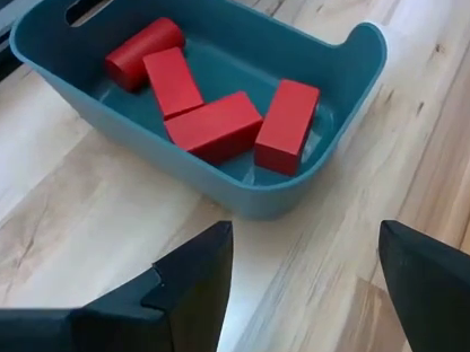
Prompt: What's the forward offset of the teal tray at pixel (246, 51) from the fingertips along the tool axis?
Response: 0.221 m.

Prompt: Relative to the gripper, how far over to the left or right is the teal tray?
Response: 0.031 m left.

Prompt: Figure out if the end effector must move up or down in its own image frame to point at the teal tray.
Response: Up.

